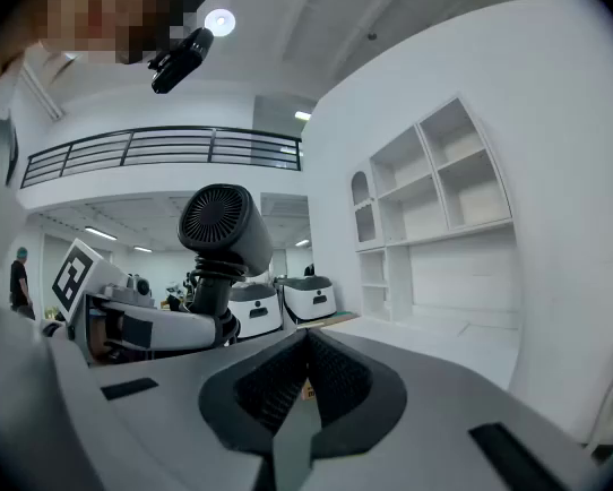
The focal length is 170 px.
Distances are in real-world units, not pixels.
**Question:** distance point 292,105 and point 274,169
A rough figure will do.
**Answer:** ~205 centimetres

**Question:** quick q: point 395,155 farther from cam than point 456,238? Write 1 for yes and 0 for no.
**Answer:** 1

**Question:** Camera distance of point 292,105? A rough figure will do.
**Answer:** ~324 centimetres

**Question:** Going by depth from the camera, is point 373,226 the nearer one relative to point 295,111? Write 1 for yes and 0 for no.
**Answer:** 1

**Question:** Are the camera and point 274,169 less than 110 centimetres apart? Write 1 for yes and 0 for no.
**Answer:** 0

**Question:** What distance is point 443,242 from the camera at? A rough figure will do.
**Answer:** ~87 centimetres

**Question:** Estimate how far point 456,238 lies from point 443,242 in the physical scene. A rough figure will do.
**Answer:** ~8 centimetres

